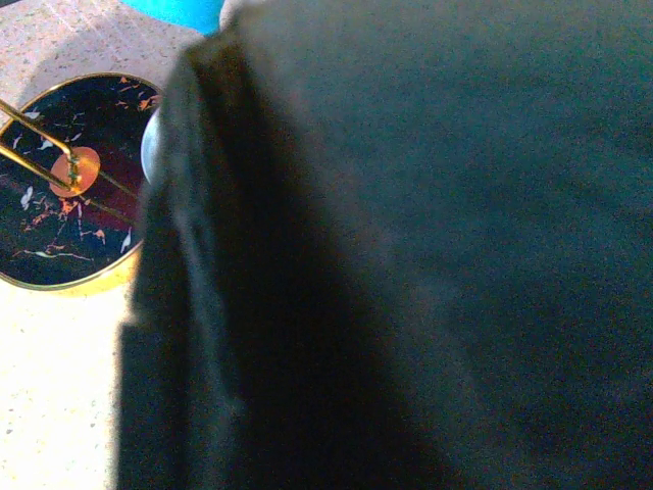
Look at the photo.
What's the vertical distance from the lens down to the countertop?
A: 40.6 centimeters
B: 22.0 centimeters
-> B
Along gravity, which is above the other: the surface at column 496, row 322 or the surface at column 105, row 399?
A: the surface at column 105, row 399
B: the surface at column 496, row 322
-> B
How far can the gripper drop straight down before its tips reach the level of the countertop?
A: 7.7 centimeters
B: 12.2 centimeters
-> B
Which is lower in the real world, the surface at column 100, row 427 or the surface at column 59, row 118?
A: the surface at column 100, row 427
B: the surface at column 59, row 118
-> A
